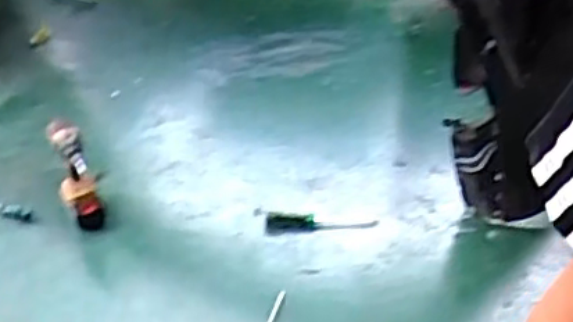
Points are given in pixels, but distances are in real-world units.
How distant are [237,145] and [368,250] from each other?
512mm

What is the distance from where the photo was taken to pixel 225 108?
7.605 feet

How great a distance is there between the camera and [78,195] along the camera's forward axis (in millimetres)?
1941

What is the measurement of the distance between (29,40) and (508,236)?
151.6 centimetres

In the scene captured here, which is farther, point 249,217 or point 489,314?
point 249,217

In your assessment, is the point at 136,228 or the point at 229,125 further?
the point at 229,125

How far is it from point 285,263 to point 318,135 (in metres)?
0.459

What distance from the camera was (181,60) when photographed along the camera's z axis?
2418 millimetres

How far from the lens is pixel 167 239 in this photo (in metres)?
1.964

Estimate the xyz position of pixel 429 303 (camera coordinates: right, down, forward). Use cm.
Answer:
(30.4, 30.3, 178.3)

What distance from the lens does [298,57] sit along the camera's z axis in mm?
2447

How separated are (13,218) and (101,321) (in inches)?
15.52

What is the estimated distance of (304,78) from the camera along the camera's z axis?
236.8cm

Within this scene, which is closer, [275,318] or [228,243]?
[275,318]

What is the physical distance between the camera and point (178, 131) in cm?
226.6

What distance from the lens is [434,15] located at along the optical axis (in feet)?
7.895

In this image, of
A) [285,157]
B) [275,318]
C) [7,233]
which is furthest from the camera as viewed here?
[285,157]

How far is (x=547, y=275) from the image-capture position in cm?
181.8

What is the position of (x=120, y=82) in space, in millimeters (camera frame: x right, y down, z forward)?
(-486, -228, 2413)

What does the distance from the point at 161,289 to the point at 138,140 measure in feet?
1.729

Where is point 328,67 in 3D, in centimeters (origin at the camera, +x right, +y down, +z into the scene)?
(11.8, -26.6, 236.6)

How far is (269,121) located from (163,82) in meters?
0.351

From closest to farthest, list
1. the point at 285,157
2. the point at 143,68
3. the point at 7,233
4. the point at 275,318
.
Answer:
1. the point at 275,318
2. the point at 7,233
3. the point at 285,157
4. the point at 143,68
